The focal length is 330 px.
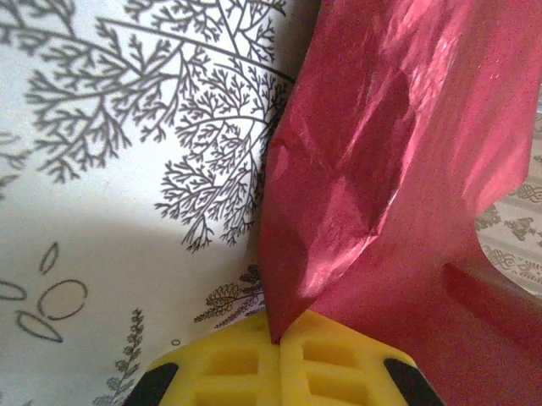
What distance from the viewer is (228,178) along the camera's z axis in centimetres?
7.4

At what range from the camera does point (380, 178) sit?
74 mm

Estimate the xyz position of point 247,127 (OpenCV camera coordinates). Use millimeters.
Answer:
(-6, -17, 73)

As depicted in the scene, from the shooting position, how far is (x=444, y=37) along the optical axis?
7.2 cm

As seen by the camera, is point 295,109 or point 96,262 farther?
point 295,109

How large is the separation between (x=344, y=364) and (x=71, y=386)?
5.4cm

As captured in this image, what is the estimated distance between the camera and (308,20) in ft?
0.252

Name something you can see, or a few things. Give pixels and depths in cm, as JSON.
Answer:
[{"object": "paper", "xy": [364, 169], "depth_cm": 7.6}]

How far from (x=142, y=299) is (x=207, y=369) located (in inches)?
0.76

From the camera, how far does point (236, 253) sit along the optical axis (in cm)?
8.7

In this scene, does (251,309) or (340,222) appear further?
(251,309)

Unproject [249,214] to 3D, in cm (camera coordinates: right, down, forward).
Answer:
(-0.6, 0.3, 8.5)

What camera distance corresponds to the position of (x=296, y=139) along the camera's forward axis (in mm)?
78

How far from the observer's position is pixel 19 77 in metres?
0.039

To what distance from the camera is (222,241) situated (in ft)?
0.263

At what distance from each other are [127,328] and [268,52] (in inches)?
2.53

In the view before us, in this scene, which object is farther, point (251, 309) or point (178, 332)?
point (251, 309)

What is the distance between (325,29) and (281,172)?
0.033m
